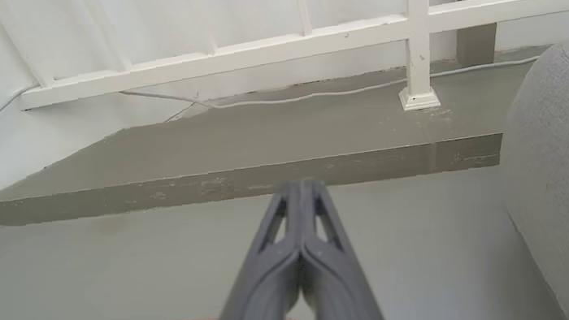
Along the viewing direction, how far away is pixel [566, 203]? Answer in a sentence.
The camera sees pixel [566, 203] at a depth of 366 mm.

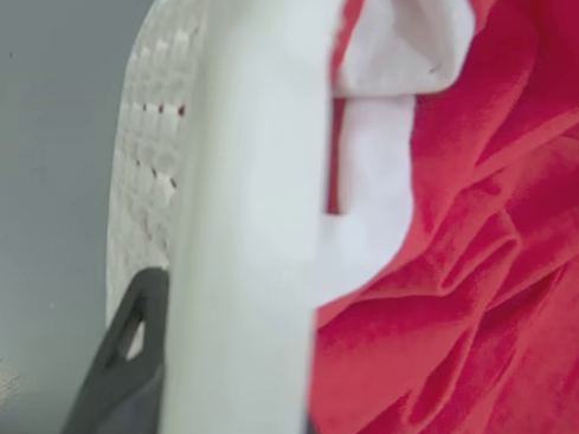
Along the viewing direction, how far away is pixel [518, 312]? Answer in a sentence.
The camera sees pixel [518, 312] at a depth of 211 mm.

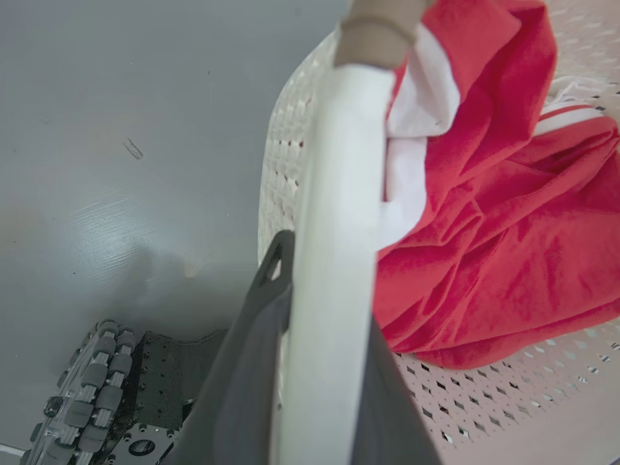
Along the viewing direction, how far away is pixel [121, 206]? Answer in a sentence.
The camera sees pixel [121, 206] at a depth of 362 mm.

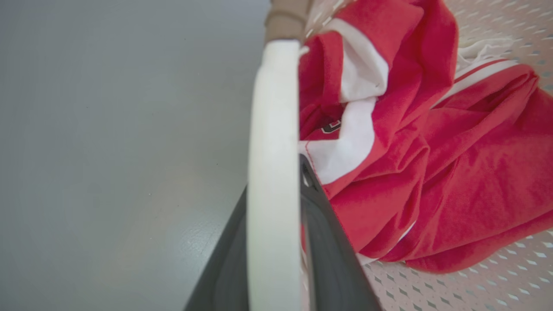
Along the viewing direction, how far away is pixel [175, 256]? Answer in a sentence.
The camera sees pixel [175, 256] at a depth of 205 mm.

